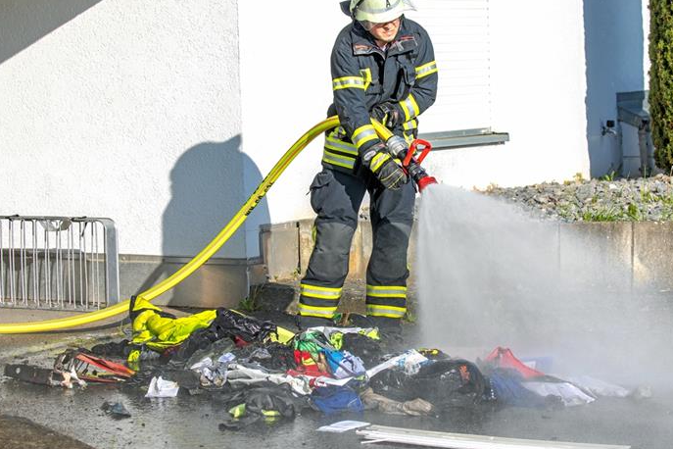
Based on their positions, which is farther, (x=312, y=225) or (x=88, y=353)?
(x=312, y=225)

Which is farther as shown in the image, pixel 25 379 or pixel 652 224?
pixel 652 224

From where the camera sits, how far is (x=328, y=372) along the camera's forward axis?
9.91 m

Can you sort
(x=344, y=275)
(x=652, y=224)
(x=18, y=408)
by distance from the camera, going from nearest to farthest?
1. (x=18, y=408)
2. (x=344, y=275)
3. (x=652, y=224)

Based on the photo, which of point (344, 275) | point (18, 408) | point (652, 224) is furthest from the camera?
point (652, 224)

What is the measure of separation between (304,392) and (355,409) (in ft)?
1.13

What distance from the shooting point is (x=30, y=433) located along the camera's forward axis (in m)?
8.28

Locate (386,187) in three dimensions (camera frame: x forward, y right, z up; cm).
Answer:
(1112, 29, 21)

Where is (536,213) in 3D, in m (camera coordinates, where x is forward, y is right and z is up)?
(15.44, 1.59, 0.09)

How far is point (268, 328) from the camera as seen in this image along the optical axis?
10.9m

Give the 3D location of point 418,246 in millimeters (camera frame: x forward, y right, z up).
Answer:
(12409, 526, -141)

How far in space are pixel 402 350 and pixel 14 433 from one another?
10.8ft

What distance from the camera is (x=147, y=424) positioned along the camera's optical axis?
9.16 meters

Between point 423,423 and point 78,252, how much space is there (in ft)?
22.5

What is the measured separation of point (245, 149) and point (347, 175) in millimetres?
2339

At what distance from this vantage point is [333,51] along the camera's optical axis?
1123 cm

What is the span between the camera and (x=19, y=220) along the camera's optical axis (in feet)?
49.8

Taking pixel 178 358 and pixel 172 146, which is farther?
pixel 172 146

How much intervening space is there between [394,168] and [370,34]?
0.97 m

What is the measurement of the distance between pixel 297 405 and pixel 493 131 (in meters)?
8.71

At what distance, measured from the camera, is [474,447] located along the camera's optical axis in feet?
26.7

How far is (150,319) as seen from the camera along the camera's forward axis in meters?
11.8

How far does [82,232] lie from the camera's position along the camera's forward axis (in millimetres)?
14379
